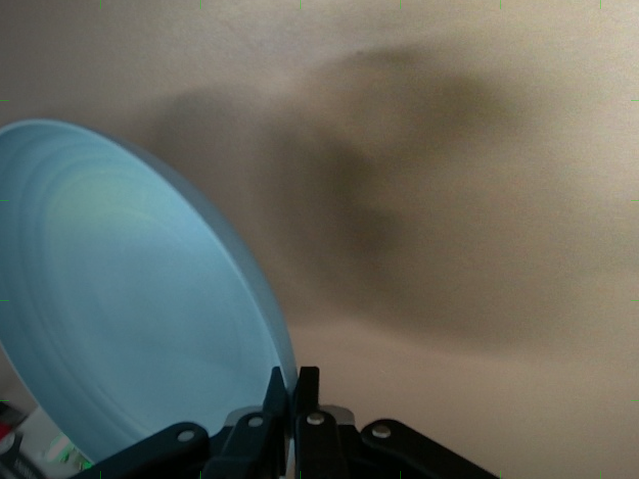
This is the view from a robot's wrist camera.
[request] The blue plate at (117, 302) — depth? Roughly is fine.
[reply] 20 cm, roughly.
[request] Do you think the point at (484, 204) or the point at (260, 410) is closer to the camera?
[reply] I'd say the point at (260, 410).
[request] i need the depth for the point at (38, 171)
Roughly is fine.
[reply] Roughly 17 cm.
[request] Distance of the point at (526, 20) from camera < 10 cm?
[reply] No
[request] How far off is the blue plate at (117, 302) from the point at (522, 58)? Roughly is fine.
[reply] The distance is about 23 cm.
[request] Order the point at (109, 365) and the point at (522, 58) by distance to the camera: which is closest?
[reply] Going with the point at (522, 58).
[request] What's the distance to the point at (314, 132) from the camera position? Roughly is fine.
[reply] Estimated at 24 cm.
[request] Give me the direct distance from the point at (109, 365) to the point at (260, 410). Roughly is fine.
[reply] That's roughly 14 cm.
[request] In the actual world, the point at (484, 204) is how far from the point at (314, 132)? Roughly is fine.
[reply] Somewhere around 11 cm.
